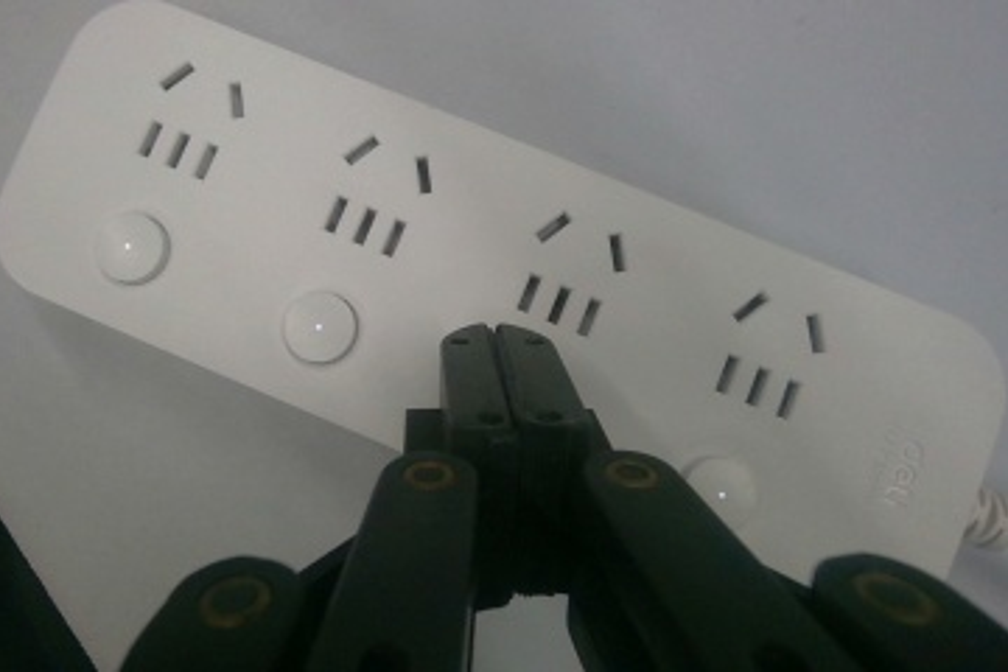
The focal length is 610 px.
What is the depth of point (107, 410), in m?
0.153
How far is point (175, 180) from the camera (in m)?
0.126
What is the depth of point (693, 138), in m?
0.155
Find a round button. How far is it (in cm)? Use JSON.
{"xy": [320, 326], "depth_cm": 12.2}
